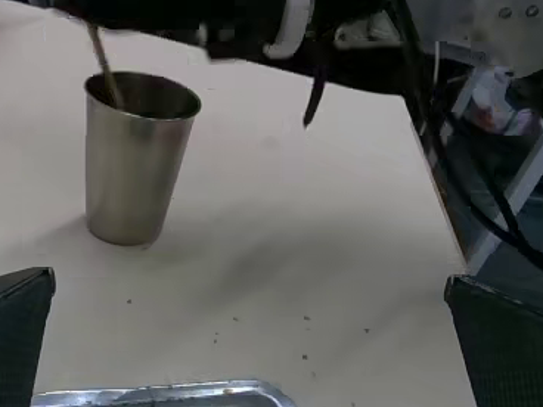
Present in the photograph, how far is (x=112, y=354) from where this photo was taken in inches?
10.18

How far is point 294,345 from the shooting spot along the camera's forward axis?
0.30 m

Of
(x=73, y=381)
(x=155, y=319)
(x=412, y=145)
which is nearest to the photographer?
(x=73, y=381)

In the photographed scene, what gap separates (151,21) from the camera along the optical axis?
27.2cm

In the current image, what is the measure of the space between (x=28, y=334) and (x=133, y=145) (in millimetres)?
221

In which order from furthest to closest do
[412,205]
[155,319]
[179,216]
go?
[412,205] → [179,216] → [155,319]

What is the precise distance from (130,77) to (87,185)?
6.6 cm

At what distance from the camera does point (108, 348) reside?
0.855ft

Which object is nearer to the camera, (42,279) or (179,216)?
(42,279)

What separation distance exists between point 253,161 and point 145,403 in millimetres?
261

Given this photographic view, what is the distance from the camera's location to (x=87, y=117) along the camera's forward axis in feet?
1.00

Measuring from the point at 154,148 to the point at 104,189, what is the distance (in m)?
0.04

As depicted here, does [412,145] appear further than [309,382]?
Yes

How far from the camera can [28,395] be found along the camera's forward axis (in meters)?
0.08

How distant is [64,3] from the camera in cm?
26.0

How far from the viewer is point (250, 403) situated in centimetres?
24.9

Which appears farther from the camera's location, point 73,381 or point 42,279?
point 73,381

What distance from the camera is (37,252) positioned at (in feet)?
1.01

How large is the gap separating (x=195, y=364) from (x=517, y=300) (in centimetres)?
20.6

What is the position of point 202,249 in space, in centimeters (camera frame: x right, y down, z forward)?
(-4.2, 2.8, 34.9)

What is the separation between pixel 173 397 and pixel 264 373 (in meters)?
0.06

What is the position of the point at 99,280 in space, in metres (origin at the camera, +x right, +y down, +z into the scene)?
(-0.093, 0.041, 0.301)

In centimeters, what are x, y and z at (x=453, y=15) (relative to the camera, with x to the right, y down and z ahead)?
(8.9, -9.3, 30.4)
